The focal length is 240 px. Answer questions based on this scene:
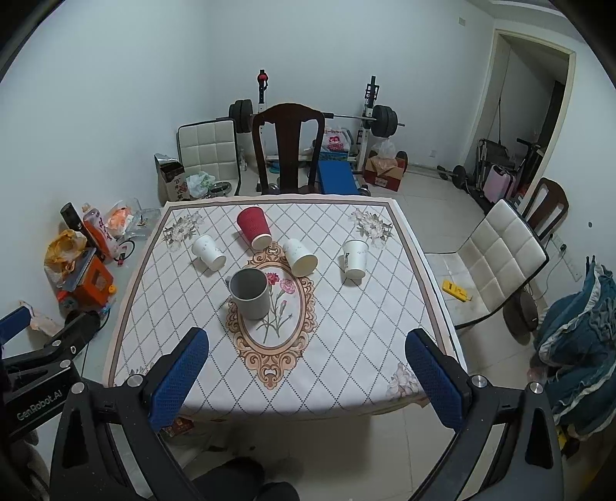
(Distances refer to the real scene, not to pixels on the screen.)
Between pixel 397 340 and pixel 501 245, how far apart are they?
0.81 meters

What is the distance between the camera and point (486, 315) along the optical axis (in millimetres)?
879

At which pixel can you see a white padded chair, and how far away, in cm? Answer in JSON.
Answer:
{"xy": [497, 262], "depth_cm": 85.6}

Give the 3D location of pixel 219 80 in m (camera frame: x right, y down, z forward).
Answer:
(-0.832, -1.738, 1.667)

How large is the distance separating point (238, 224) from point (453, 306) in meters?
0.95

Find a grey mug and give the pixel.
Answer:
(250, 293)

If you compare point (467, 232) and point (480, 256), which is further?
point (467, 232)

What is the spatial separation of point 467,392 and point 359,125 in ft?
8.75

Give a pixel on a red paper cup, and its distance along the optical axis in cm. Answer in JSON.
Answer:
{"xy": [254, 226], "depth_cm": 65.2}

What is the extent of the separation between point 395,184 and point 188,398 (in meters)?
2.40

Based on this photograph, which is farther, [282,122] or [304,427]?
[282,122]

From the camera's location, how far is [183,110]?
49.36 inches

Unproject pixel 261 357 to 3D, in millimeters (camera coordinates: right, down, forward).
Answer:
(-98, 210, 484)

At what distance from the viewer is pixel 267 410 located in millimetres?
411

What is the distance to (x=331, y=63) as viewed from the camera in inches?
65.38

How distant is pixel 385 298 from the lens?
1.948ft

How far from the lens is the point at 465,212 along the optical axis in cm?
216.6

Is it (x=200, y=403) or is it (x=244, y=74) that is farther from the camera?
(x=244, y=74)

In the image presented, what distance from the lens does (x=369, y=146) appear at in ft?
7.19

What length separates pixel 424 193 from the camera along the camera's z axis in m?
2.31
